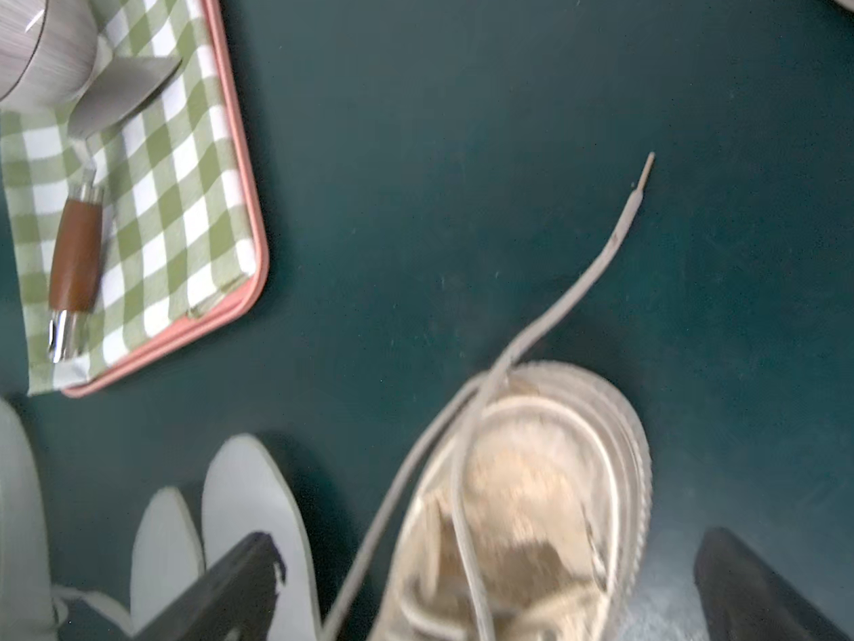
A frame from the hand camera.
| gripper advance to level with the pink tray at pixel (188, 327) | 202 mm |
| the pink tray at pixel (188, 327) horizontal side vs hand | left |
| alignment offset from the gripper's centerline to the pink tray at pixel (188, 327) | left: 193 mm, then down: 62 mm |
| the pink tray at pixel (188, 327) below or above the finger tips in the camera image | above |
